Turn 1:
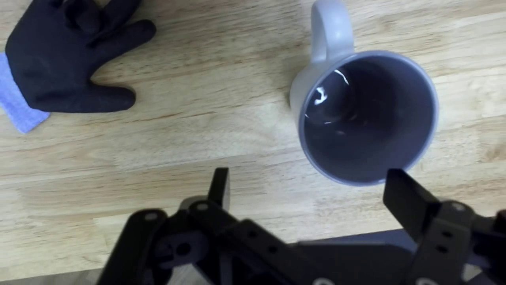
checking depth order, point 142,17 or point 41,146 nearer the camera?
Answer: point 142,17
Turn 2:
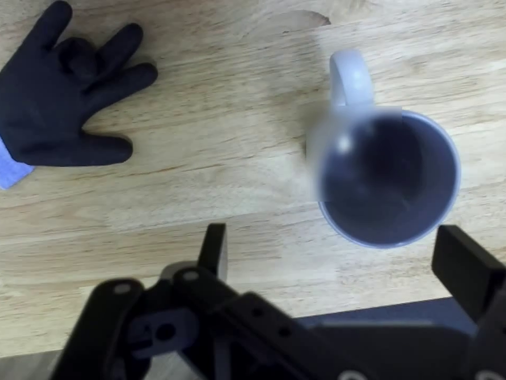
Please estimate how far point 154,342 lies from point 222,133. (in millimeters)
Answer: 253
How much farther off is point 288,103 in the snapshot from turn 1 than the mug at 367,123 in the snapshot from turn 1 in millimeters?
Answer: 46
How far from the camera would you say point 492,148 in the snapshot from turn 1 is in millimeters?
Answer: 311
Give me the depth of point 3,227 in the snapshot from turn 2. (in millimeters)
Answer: 383
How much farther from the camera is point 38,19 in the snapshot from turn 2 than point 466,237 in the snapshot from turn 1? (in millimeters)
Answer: 236
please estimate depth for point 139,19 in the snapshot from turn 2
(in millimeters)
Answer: 323
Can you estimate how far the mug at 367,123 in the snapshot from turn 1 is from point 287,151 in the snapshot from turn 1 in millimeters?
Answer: 92
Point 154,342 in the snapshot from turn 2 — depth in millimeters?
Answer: 114
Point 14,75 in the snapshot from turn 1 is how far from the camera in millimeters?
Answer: 283
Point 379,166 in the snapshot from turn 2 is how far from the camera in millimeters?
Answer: 323
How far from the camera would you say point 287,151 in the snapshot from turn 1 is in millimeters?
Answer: 316
